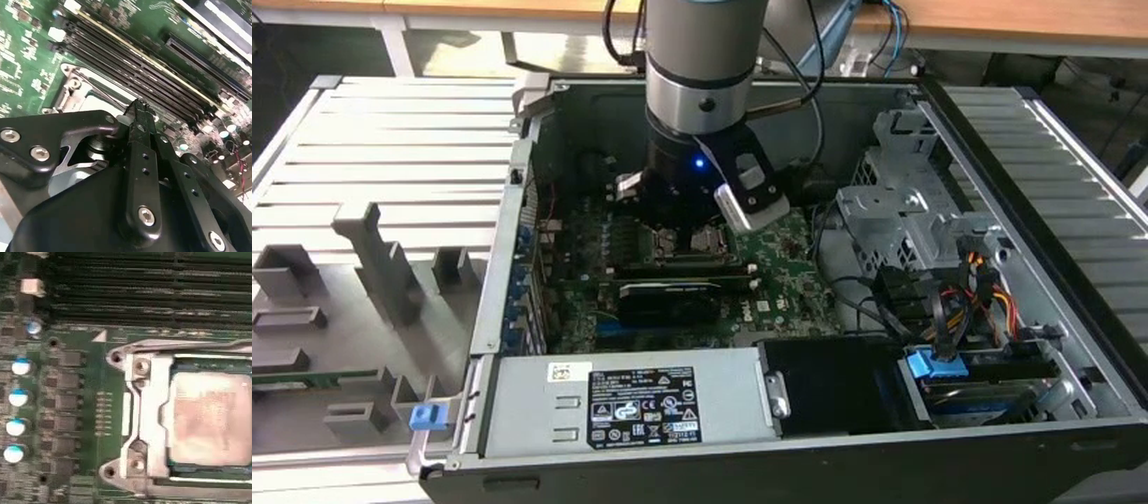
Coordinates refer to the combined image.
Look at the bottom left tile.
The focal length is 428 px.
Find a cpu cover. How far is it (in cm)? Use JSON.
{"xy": [140, 418], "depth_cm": 20.2}
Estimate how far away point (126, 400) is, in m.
0.204
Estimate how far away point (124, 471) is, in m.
0.200
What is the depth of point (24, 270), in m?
0.200
